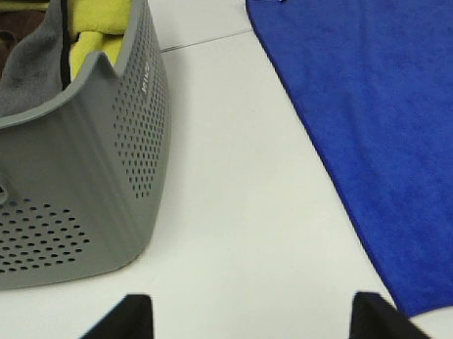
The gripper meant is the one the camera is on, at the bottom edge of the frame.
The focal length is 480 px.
how do i move the hand so it points straight at the grey cloth seen at <30, 82>, left/right and up/down
A) left 208 millimeters; up 12 millimeters B) right 208 millimeters; up 12 millimeters
A
Before grasping the grey basket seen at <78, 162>, should you move the gripper right?
A) No B) Yes
A
Is the grey cloth seen at <30, 82> still farther away than 300 millimeters along the line the tool tip is pointing?
A) Yes B) No
A
